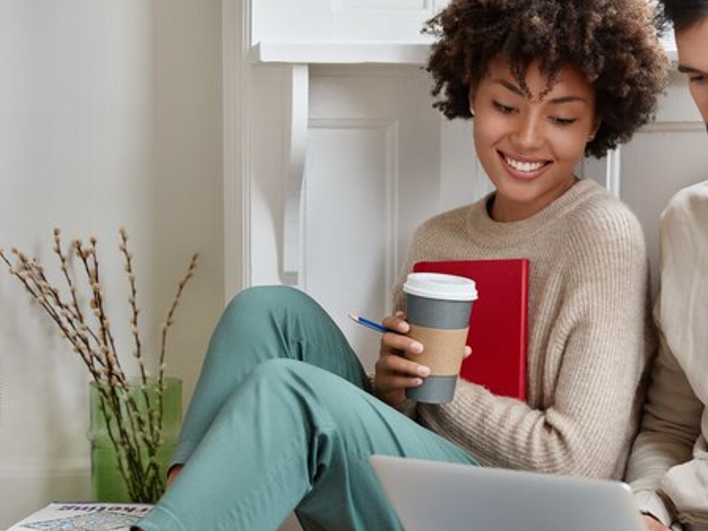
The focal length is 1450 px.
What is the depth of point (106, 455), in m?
2.721
